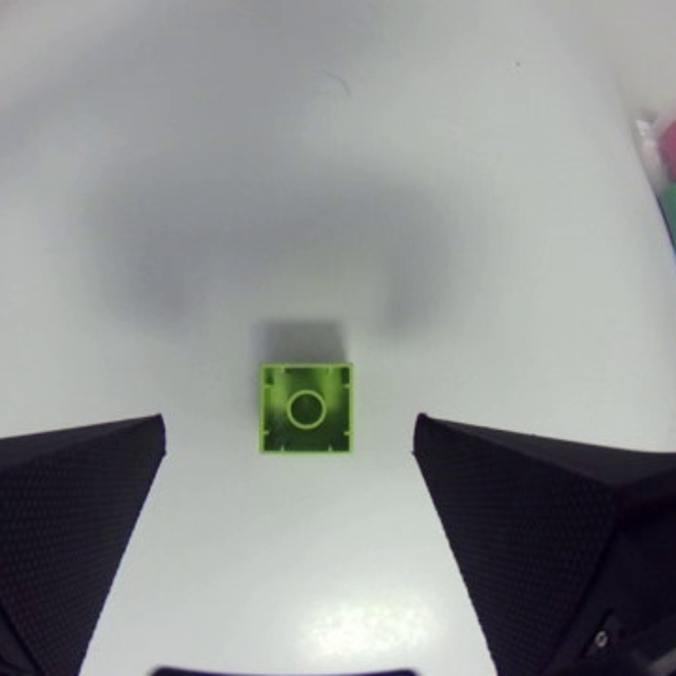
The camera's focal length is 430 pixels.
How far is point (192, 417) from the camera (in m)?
0.165
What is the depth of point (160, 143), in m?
0.184
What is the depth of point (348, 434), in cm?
14.0
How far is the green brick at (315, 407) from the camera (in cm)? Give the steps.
True size ≈ 3.1 cm
Edges: (261, 407), (350, 407)
Size in pixels = 350 − 261 = 89 px
Depth = focal length × true size / size in pixels = 430 × 3.1 / 89 = 15.0 cm
